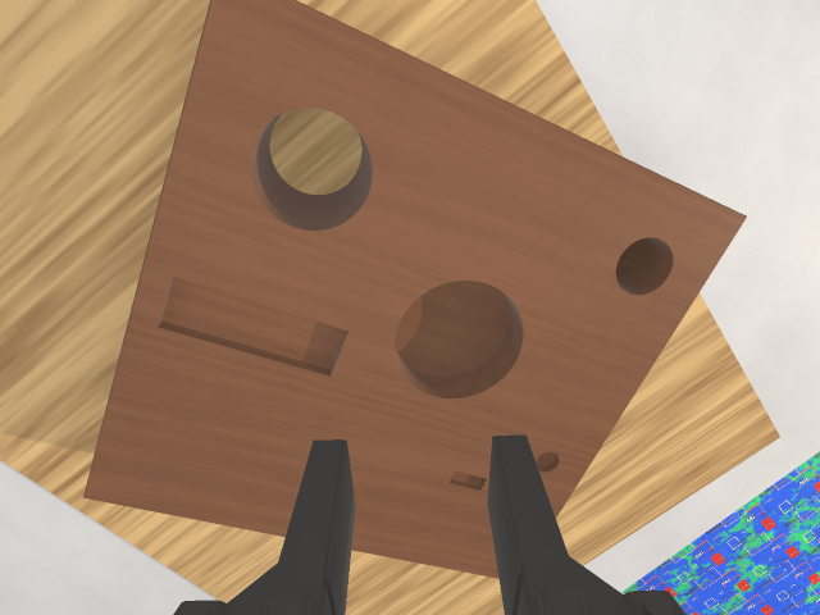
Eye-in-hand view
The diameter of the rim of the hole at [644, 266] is 0.9 inches.
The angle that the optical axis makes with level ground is 66 degrees.
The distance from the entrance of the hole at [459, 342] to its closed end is 0.7 inches.
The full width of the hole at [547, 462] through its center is 0.4 inches.
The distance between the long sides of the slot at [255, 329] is 0.8 inches.
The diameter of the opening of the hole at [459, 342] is 1.9 inches.
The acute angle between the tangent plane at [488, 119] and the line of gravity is 90 degrees.
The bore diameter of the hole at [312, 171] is 1.5 inches.
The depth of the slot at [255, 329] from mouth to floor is 0.2 inches.
